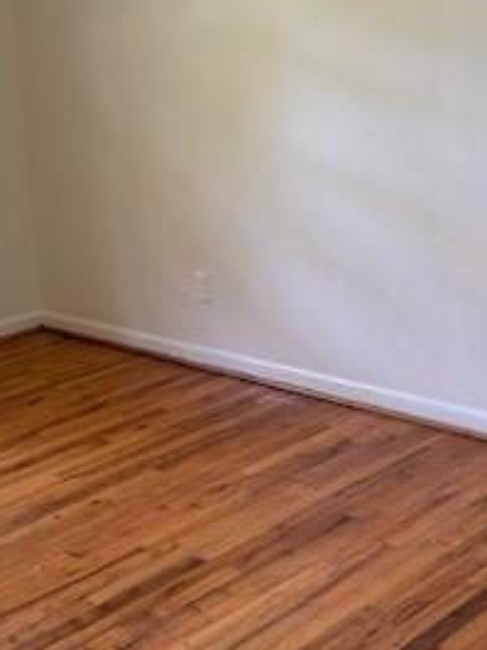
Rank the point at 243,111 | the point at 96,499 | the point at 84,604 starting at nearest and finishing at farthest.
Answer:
the point at 84,604 → the point at 96,499 → the point at 243,111

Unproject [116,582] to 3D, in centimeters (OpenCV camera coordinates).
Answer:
(-34, 69, 315)

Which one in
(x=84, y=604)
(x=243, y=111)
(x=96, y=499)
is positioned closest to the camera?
(x=84, y=604)

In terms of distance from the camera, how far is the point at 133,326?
5.21 metres

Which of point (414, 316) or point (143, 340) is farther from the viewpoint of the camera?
point (143, 340)

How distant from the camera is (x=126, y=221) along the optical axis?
510 centimetres

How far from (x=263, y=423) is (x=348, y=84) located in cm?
124

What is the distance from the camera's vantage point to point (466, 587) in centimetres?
305

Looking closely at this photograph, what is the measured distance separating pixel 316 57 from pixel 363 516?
167 cm

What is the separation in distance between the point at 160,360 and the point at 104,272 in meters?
0.53

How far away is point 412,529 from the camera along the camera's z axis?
11.1 feet

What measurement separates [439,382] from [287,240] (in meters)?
0.81

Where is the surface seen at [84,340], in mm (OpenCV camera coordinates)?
(-732, 72, 5399)

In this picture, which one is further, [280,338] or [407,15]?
[280,338]

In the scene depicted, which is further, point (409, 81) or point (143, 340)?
point (143, 340)

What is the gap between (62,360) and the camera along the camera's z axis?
5125 mm

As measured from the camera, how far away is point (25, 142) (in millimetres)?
5437

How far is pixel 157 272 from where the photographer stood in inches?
198

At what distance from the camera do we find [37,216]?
5.51m

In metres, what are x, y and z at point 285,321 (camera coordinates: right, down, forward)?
(0.16, -0.02, 4.59)

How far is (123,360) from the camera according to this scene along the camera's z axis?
16.7ft

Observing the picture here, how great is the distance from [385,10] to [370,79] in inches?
9.3

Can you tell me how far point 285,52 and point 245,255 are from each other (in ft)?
2.70
